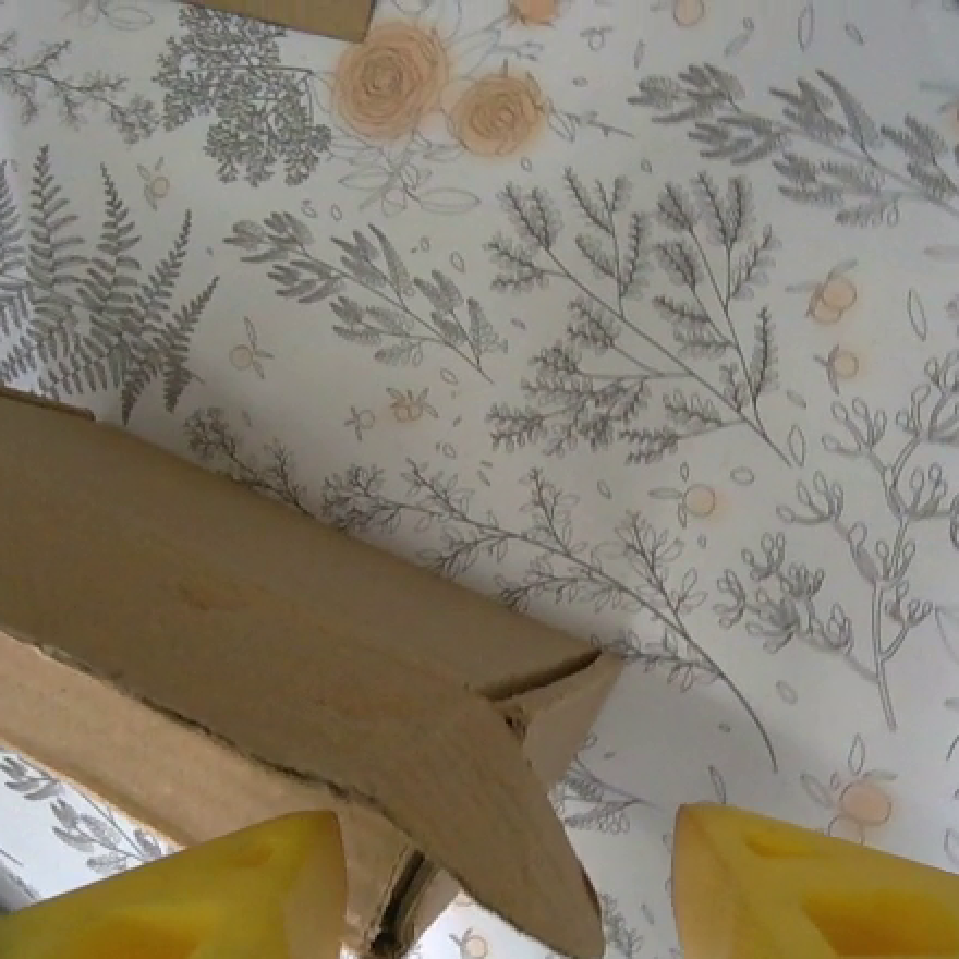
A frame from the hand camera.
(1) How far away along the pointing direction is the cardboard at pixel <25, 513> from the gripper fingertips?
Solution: About 6.0 cm
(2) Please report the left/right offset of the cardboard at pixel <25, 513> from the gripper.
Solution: 8.0 cm to the left
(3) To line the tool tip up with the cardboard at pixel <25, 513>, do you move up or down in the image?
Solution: Up
